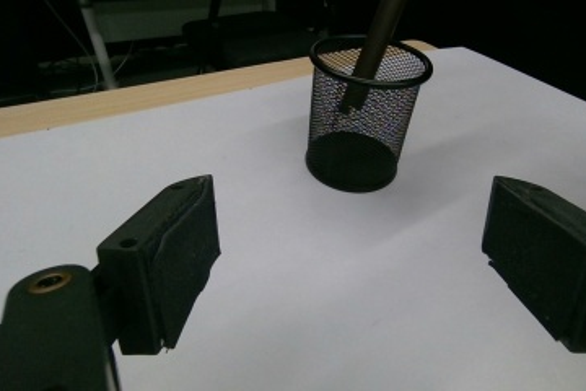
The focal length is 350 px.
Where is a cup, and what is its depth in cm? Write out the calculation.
Location: (360, 109)
Edge pixels: (311, 112), (410, 115)
Span in pixels = √((410 − 311)² + (115 − 112)²) = 99 px
Physical span ≈ 7.5 cm
Depth = focal length × physical span / span in pixels = 350 × 7.5 / 99 = 26.5 cm
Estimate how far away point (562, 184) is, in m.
0.335
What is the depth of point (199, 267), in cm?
8.9
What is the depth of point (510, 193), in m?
0.092
